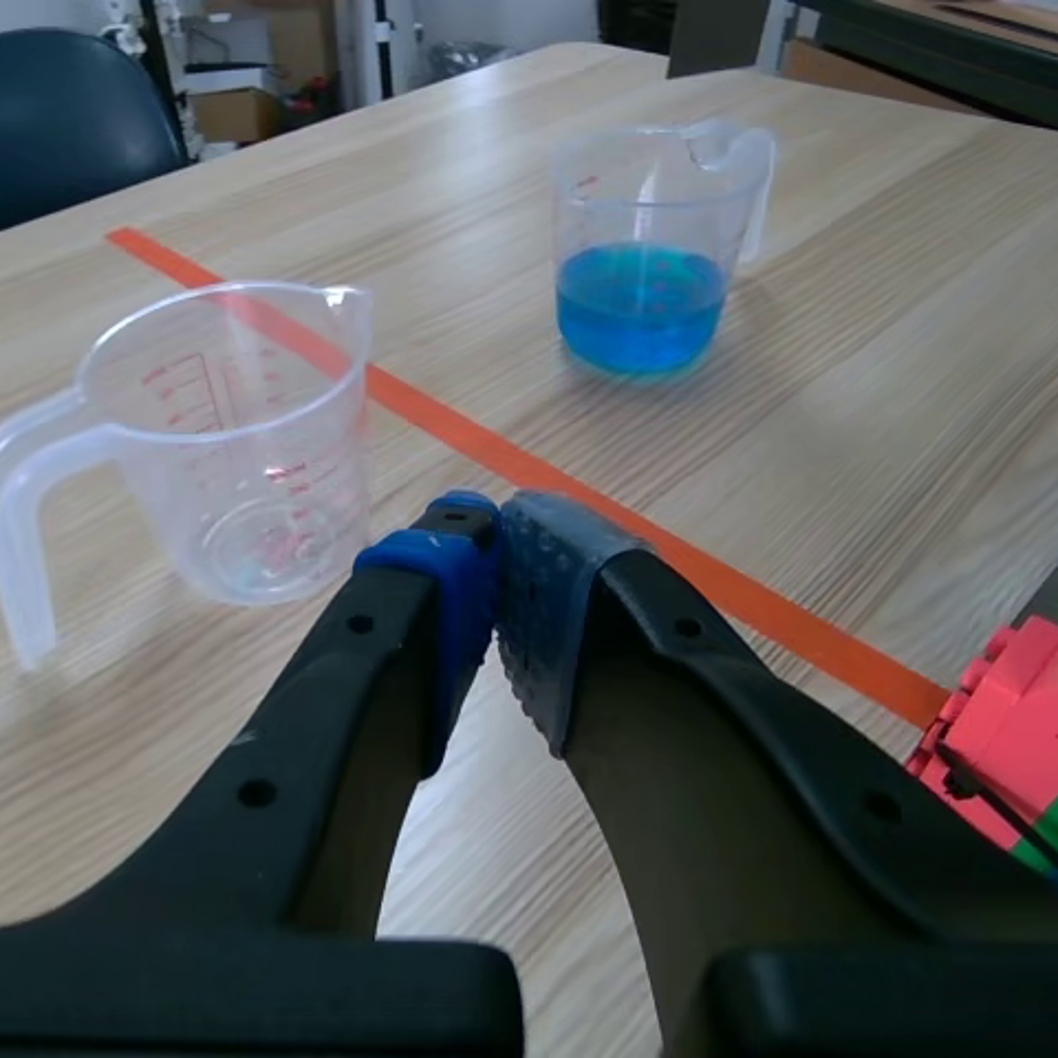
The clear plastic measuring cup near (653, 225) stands 84mm high.
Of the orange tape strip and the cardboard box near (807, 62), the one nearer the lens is the orange tape strip.
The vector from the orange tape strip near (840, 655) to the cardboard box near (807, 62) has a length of 982mm.
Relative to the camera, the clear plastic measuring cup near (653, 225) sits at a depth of 353mm.
